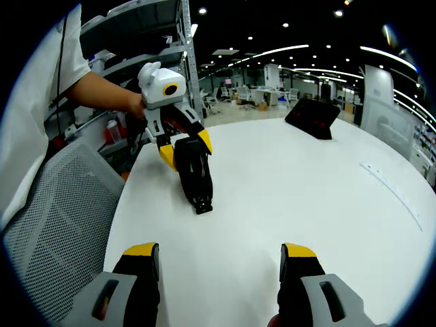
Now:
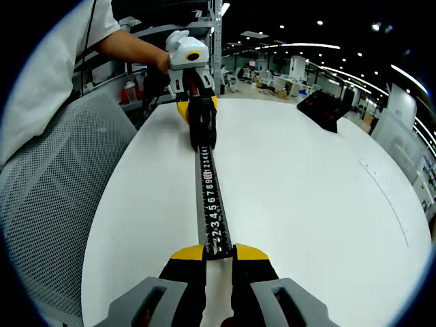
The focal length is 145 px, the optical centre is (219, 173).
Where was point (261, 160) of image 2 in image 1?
[267, 199]
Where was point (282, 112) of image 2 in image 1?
[271, 129]
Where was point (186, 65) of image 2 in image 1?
[163, 101]
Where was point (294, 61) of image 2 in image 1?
[268, 70]
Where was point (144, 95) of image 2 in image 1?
[127, 132]
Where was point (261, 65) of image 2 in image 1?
[237, 80]
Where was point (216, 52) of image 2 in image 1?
[193, 77]
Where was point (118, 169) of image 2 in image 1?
[112, 232]
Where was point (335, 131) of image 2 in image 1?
[330, 138]
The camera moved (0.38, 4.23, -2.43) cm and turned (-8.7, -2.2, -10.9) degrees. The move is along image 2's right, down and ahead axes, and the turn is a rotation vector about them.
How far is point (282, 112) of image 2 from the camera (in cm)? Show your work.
Same point in image 1: (271, 129)
Lens distortion: too large to triangulate
Depth ≈ 43.9 cm
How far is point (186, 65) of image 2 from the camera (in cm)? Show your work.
Same point in image 1: (163, 101)
Lens distortion: too large to triangulate
Depth ≈ 23.8 cm
